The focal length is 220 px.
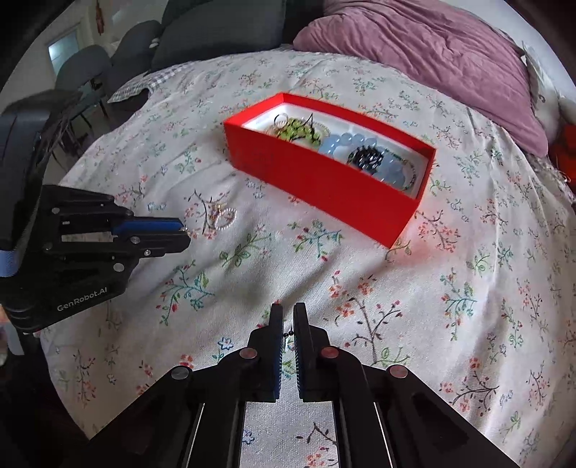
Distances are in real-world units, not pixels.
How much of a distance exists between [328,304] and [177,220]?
13.2cm

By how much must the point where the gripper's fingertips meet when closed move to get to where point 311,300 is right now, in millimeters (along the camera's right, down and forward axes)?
(14, -5, 16)

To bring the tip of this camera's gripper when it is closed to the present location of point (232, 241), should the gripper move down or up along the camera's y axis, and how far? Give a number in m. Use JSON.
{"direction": "up", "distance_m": 0.046}

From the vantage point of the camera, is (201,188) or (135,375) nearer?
(135,375)

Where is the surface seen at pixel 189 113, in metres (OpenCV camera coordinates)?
(-0.167, -0.236, 0.294)

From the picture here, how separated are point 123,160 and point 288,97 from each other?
0.258 m

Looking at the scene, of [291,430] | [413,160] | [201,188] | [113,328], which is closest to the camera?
[291,430]

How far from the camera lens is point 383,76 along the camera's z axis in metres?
0.296

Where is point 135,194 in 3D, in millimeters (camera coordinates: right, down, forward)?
(-172, -66, 201)

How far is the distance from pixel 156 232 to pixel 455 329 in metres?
0.233

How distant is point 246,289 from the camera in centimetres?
15.4

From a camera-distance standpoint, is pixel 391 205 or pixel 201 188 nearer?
pixel 391 205

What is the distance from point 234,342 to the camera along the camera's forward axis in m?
0.135

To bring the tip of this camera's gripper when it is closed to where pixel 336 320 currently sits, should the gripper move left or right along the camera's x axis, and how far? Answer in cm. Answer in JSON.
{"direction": "right", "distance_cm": 3.0}

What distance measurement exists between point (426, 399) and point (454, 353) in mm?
108

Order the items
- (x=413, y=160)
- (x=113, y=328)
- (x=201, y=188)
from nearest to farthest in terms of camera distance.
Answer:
(x=113, y=328) → (x=413, y=160) → (x=201, y=188)

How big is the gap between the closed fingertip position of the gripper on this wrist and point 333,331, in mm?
31

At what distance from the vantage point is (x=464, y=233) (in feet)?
0.556

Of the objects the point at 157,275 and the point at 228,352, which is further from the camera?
the point at 157,275

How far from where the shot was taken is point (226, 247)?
17.1cm

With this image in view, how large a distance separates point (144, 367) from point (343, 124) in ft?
0.895

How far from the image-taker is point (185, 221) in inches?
7.25

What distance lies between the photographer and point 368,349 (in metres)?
0.127

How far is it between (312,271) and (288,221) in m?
0.048

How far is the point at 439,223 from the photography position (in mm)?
178

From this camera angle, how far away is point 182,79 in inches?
17.72

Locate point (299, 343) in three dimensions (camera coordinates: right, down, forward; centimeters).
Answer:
(0.4, 3.7, 8.5)
